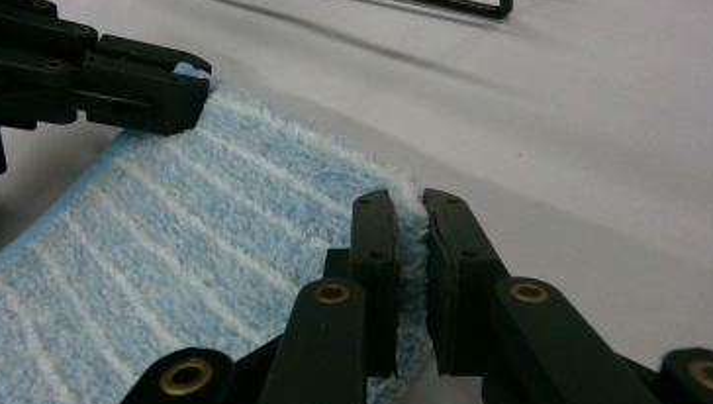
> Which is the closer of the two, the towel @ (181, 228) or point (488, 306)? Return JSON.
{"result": "point (488, 306)"}
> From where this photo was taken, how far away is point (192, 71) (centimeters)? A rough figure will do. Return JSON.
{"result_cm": 17}
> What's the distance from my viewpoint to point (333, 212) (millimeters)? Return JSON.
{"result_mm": 115}
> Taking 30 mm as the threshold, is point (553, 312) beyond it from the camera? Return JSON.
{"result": true}
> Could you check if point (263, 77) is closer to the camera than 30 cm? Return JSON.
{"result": true}
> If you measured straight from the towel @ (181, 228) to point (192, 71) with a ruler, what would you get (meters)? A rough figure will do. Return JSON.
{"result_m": 0.06}
